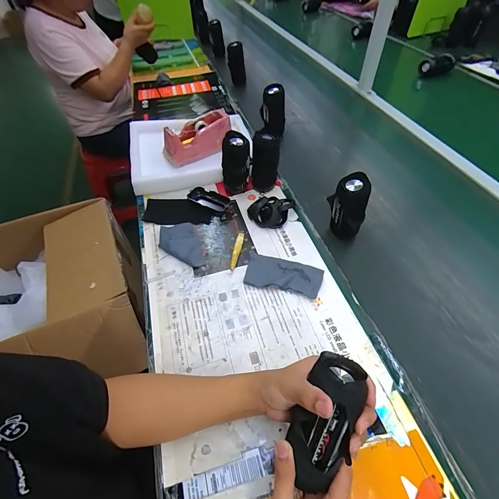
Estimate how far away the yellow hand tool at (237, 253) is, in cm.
62.7
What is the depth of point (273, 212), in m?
0.656
